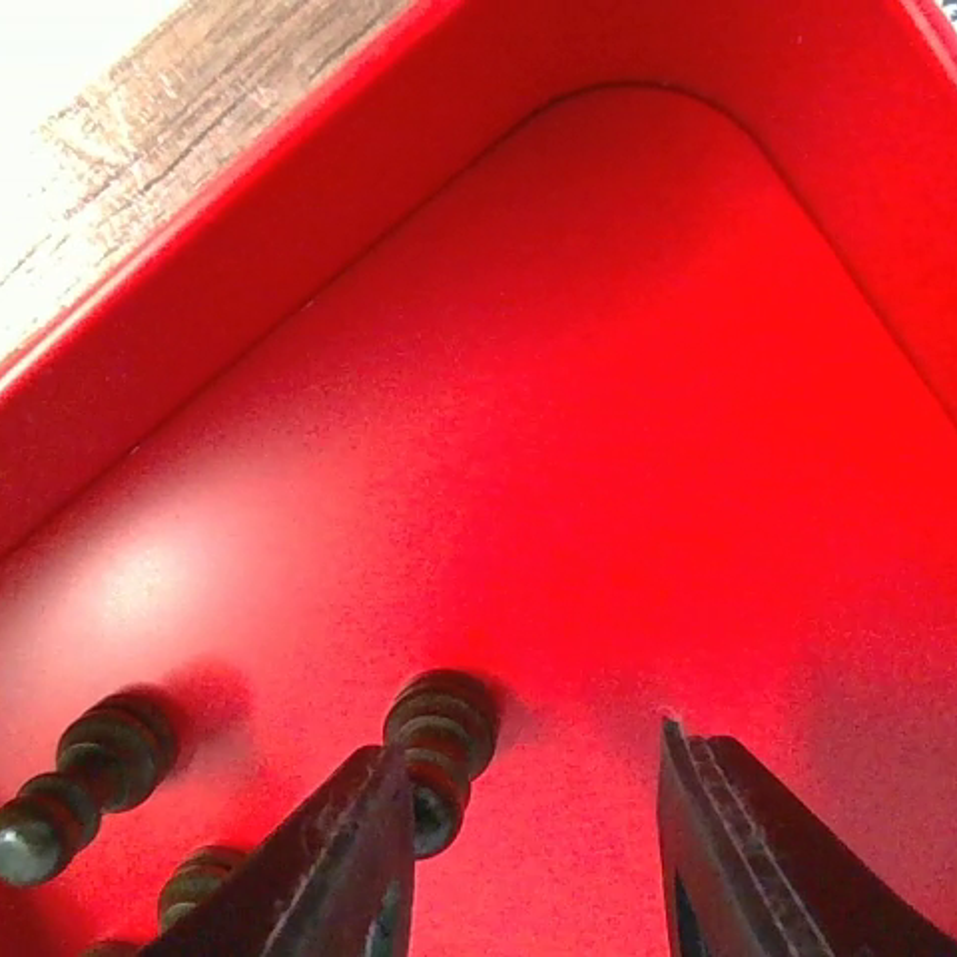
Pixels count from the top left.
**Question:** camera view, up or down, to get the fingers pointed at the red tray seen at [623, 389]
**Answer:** Up

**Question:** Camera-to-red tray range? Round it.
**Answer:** About 4 in

